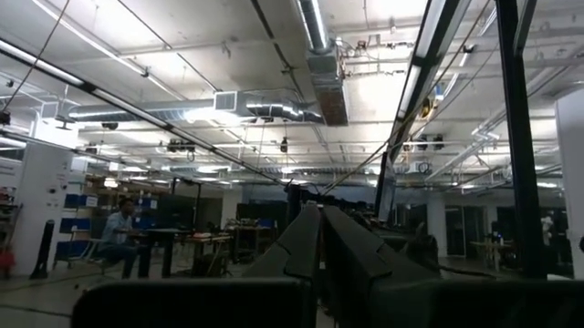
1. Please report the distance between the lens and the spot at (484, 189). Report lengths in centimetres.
510.9 cm
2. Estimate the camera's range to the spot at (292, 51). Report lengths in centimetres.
324.9 cm
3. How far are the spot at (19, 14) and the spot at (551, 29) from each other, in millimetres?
4877 mm
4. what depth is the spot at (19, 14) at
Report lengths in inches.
111.0 in
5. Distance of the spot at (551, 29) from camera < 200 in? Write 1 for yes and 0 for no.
1
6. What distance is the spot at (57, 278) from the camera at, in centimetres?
440.2 cm
